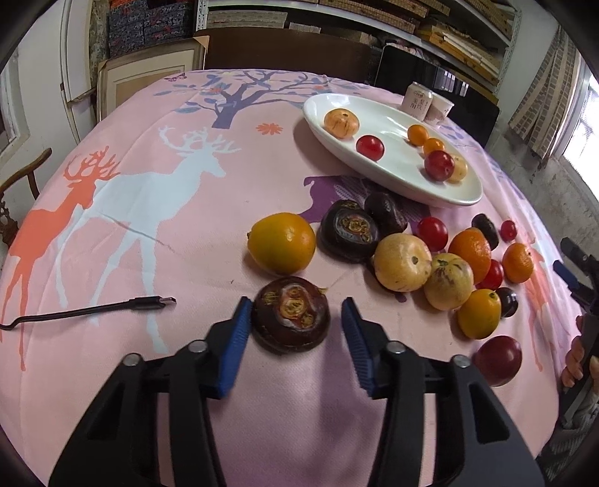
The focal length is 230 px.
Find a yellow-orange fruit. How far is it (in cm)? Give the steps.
Location: (281, 242)
Endpoints: (251, 256), (313, 231)
Apparent span = sqrt((313 - 251)^2 + (256 - 231)^2) = 67 px
Physical span ≈ 3.8 cm
Distance = focal length * physical span / apparent span = 230 * 3.8 / 67 = 13.0 cm
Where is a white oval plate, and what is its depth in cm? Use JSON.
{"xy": [374, 175], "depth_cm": 18.9}
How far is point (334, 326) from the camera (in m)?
0.13
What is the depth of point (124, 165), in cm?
17.3
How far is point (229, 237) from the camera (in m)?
0.15
